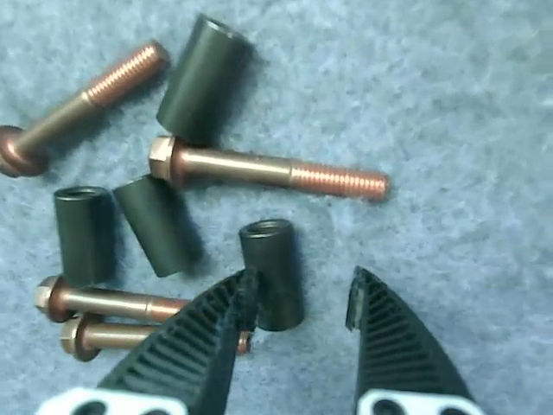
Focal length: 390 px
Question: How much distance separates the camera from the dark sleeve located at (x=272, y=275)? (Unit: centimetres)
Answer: Approx. 12.5cm

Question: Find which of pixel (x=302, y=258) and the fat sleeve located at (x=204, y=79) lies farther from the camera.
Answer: Pixel (x=302, y=258)

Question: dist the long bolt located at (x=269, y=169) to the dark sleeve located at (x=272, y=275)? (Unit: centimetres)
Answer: Approx. 3.4cm

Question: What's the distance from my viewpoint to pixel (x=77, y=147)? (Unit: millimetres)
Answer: Approx. 145mm

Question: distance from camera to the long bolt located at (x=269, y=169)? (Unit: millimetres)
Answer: Approx. 121mm

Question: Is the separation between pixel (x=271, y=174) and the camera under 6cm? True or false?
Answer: False

